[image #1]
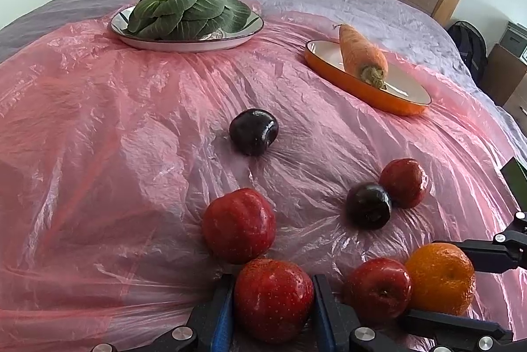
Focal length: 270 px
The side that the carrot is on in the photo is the right.
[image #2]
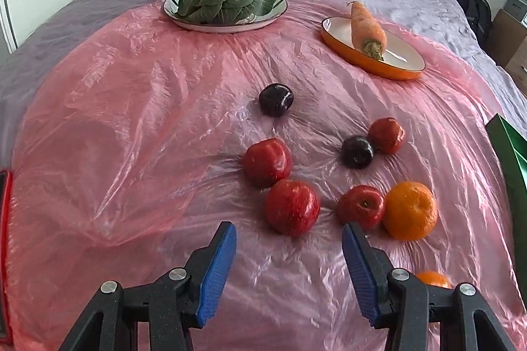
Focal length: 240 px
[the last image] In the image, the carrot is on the right.
